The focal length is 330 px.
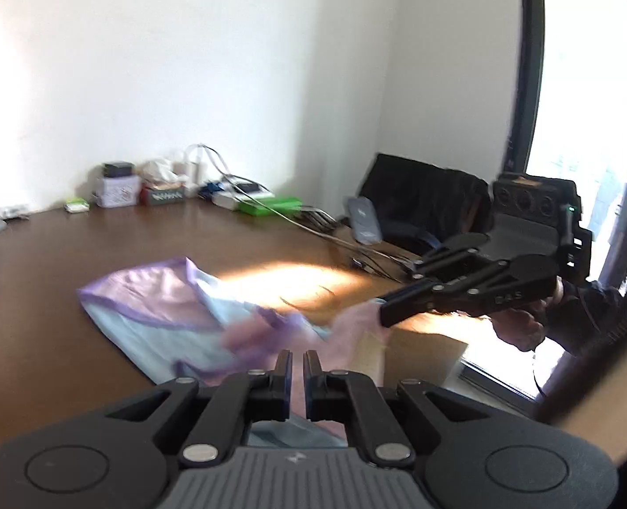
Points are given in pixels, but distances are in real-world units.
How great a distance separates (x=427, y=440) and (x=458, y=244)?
266 mm

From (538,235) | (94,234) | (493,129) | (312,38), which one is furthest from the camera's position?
(493,129)

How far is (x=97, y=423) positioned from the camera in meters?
0.056

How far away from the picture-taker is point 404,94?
4.220 ft

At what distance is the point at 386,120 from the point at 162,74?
3.241 ft

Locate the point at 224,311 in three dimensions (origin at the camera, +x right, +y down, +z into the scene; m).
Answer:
(-0.094, 0.061, 0.338)

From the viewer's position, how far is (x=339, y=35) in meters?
1.048

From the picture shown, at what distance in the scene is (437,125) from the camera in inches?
49.10

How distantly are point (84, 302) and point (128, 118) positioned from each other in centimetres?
56.3

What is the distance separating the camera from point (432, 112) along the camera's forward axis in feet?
4.082

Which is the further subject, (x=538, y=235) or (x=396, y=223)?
(x=396, y=223)

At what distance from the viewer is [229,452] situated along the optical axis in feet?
0.188

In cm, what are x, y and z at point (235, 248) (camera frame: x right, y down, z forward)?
(-12.4, -1.0, 52.0)

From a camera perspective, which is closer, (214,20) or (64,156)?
(64,156)

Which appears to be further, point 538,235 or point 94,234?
point 94,234

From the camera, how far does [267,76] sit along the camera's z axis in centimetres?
90.8

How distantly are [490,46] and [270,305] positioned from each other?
141.4cm

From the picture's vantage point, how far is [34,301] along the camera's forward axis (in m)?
0.269

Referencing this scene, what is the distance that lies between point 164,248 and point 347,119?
3.391ft

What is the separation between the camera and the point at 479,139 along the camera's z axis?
1172 mm

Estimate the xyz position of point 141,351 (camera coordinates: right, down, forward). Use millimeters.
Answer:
(-151, 84, 254)

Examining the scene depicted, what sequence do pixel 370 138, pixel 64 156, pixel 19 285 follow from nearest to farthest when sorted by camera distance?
1. pixel 19 285
2. pixel 64 156
3. pixel 370 138

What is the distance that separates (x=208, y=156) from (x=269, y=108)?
26.3 centimetres
